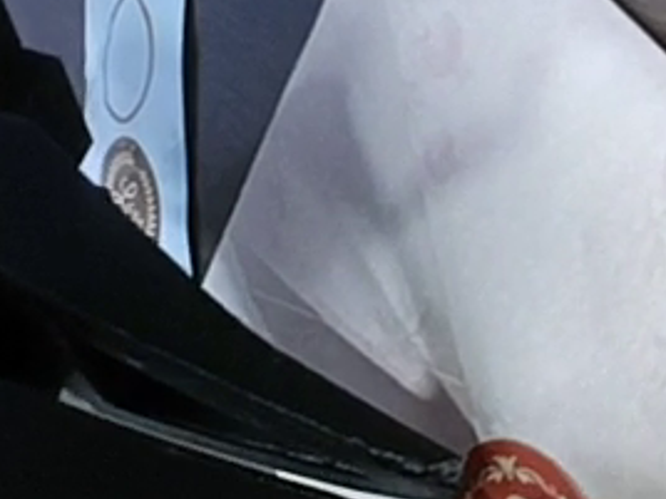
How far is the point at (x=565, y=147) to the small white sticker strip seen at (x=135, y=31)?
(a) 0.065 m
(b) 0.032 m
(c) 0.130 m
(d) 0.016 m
c
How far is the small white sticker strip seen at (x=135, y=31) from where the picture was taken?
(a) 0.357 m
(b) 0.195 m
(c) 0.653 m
b
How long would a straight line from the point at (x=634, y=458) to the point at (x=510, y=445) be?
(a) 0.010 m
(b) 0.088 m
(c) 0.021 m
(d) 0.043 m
c
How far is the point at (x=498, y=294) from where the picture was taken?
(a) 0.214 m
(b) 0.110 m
b
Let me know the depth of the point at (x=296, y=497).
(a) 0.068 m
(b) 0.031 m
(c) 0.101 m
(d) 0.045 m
c
